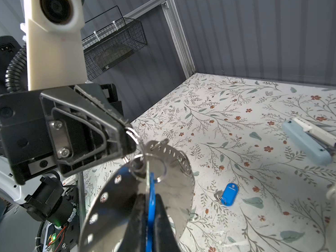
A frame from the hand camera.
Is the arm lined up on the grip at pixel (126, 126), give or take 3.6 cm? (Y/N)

N

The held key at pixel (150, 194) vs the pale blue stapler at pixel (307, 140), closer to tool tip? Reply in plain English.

Between the pale blue stapler at pixel (307, 140) and the held key at pixel (150, 194), the end-of-arm tool is nearest to the held key.

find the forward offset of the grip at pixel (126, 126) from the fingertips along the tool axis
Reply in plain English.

Projected onto the approach axis, the distance from the fingertips to the grip at pixel (126, 126) comes to 0.7 cm.

